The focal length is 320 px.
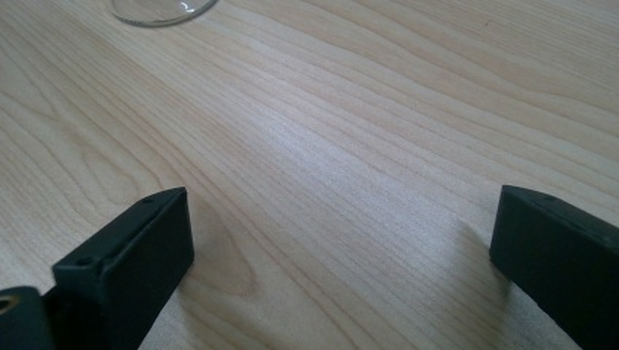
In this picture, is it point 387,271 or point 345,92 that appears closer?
point 387,271

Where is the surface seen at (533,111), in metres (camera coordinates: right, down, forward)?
(0.086, -0.024, 0.120)

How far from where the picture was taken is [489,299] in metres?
0.09

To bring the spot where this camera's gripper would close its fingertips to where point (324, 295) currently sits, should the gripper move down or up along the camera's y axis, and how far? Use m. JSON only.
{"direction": "down", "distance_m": 0.028}

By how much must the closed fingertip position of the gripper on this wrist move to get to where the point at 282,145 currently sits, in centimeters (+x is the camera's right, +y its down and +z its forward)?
(-1.8, -1.7, 0.2)

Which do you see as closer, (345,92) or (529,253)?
(529,253)

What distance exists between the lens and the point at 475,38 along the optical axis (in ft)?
0.46

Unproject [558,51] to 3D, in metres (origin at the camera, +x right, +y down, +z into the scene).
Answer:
(0.107, -0.053, 0.135)

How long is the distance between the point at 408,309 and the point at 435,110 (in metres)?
0.07

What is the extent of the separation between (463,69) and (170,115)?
0.12m

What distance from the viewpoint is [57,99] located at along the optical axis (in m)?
0.12

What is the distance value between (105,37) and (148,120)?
56 millimetres

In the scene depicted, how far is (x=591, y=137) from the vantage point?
11.4cm

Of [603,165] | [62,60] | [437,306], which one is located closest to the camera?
[437,306]

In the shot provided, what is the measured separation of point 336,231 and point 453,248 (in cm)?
3.6

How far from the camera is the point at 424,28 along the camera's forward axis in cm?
14.3

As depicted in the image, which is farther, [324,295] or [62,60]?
[62,60]

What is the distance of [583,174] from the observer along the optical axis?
0.353 feet

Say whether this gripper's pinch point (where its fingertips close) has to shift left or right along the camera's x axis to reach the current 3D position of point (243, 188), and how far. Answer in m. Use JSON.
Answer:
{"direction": "left", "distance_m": 0.031}

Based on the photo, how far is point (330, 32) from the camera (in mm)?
142

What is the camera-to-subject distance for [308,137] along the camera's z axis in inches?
4.56

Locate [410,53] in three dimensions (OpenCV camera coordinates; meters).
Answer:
(0.044, -0.052, 0.135)

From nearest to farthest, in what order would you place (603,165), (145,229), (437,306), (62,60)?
(145,229) → (437,306) → (603,165) → (62,60)

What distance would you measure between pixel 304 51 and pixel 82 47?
98 mm

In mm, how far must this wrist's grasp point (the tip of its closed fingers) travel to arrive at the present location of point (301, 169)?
14

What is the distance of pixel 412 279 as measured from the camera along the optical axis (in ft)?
0.30

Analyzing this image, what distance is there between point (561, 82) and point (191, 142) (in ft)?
0.48
